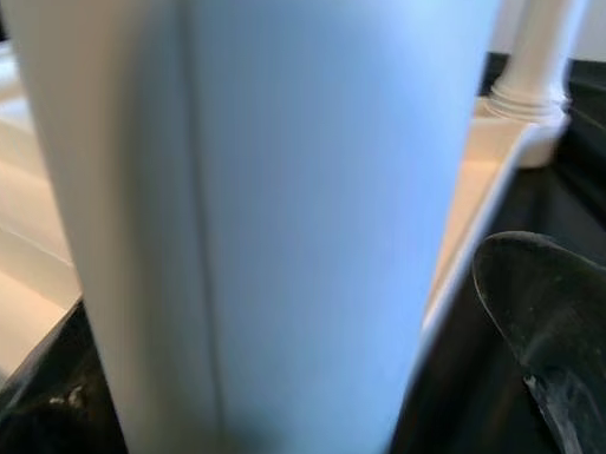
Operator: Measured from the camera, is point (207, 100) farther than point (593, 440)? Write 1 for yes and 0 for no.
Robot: 0
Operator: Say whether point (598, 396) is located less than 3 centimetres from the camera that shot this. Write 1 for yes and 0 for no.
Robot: 0
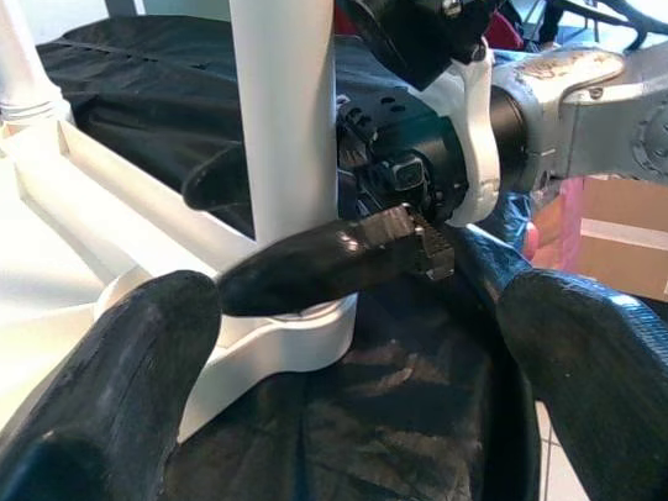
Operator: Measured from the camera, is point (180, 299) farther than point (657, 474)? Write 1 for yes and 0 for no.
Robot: 1
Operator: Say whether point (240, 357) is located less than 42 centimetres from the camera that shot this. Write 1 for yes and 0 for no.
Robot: 1
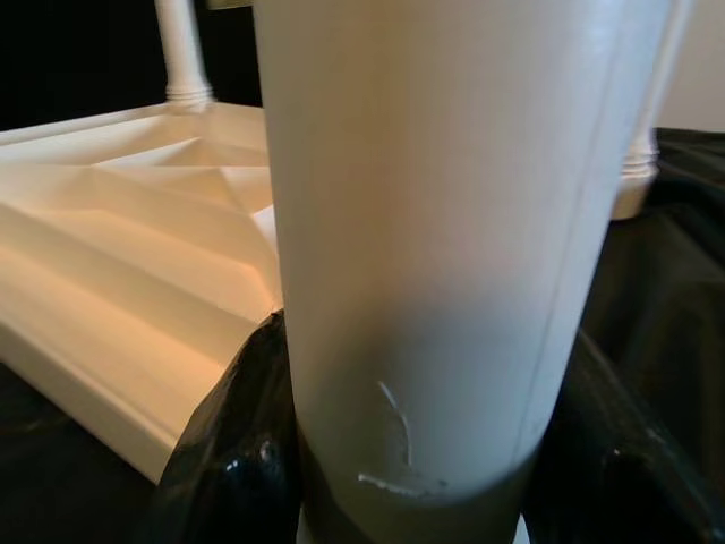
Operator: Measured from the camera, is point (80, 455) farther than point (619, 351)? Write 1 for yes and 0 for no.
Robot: 0
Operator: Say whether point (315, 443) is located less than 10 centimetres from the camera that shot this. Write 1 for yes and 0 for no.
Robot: 1
